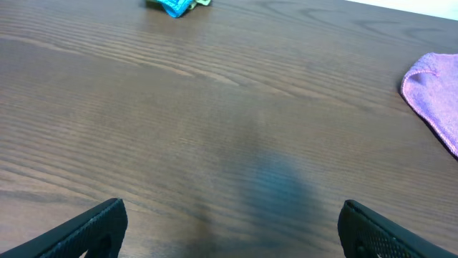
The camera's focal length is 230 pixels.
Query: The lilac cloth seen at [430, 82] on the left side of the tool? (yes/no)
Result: No.
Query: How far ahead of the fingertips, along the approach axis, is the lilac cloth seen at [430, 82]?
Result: 11.0 inches forward.
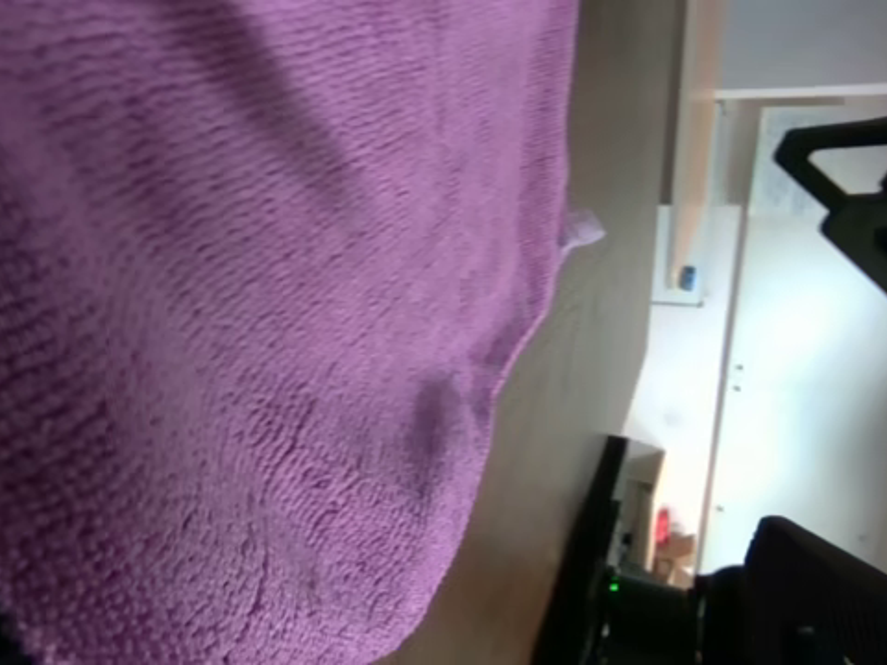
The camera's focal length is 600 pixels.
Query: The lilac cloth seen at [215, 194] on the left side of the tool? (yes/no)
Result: Yes.
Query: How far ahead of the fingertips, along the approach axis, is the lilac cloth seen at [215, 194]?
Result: 0.9 inches forward.
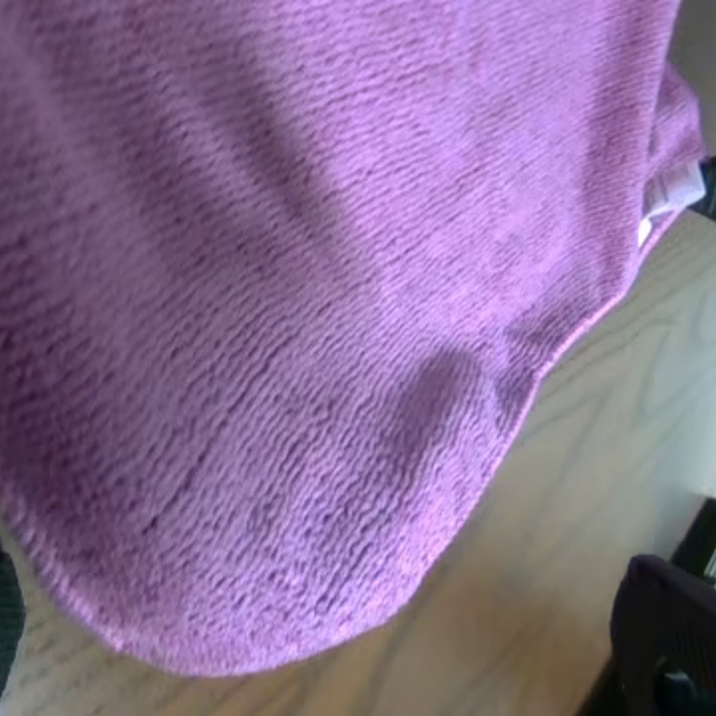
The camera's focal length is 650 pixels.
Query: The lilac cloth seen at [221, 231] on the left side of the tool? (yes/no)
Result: Yes.
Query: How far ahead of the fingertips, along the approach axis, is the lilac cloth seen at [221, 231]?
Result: 1.5 inches forward.
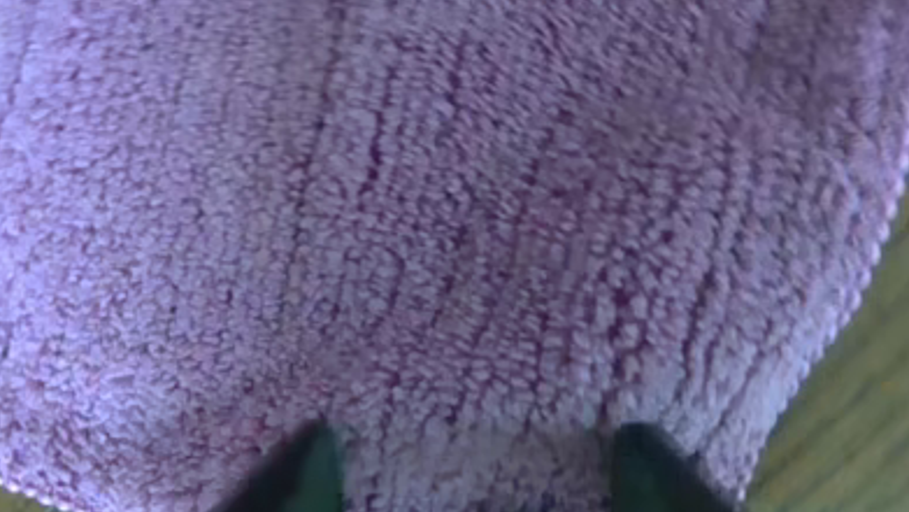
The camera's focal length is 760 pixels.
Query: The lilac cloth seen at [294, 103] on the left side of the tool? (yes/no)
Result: Yes.
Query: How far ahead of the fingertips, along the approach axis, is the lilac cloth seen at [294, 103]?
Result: 1.0 inches forward.
